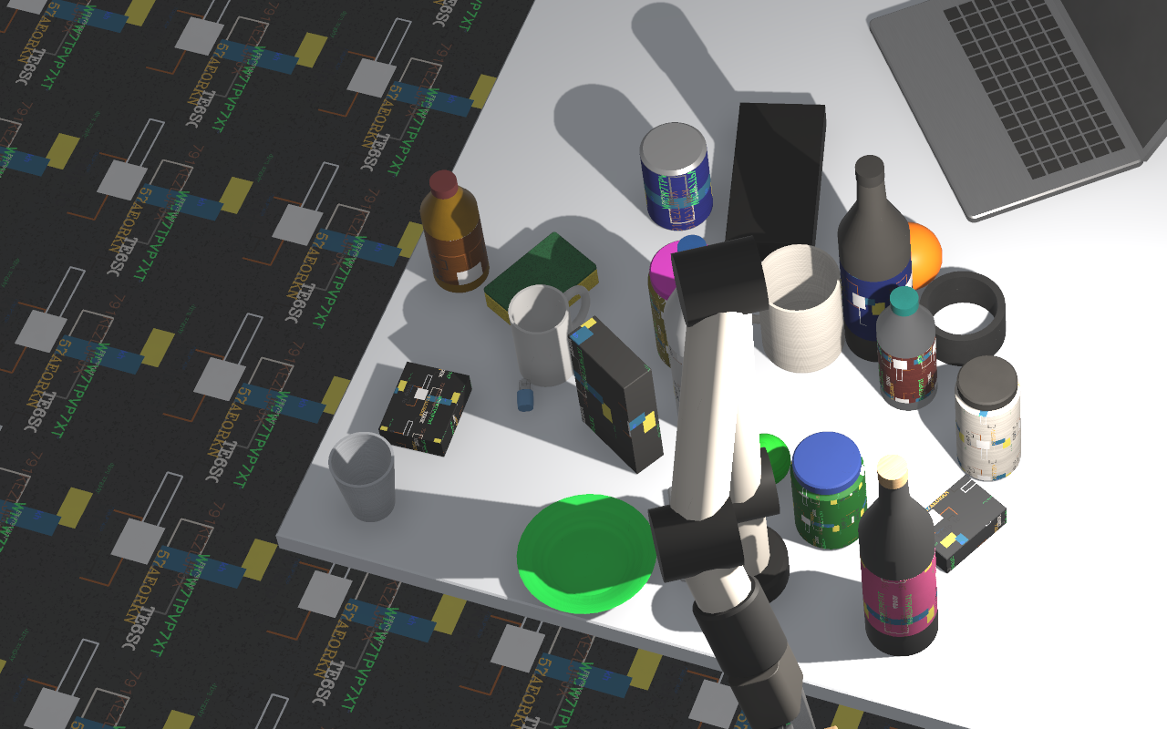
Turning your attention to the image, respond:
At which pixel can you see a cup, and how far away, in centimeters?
[365,475], 432.1 centimeters

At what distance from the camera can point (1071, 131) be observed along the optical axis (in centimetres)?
450.0

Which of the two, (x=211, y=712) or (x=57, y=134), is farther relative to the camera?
(x=57, y=134)

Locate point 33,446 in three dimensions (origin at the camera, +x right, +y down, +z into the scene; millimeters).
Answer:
(-737, 111, 5401)

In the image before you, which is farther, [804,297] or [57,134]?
[57,134]

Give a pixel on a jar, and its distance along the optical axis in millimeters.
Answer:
(987, 417), 4160 millimeters

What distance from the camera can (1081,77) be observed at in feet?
14.905

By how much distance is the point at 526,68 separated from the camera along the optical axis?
4642 millimetres

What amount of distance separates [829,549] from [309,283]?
1462 mm

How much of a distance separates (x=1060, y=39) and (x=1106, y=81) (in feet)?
0.281

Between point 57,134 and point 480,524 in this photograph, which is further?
point 57,134

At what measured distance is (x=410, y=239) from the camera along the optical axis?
18.169 ft

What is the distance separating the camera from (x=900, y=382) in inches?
168.59

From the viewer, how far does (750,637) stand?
12.311 ft

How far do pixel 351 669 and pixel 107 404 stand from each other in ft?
1.815

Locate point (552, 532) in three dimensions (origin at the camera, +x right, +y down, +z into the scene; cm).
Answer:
(-3.2, 17.8, 427.0)

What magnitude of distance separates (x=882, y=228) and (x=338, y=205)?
1.537 metres

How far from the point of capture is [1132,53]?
4.491 metres

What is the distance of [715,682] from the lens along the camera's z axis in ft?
16.718
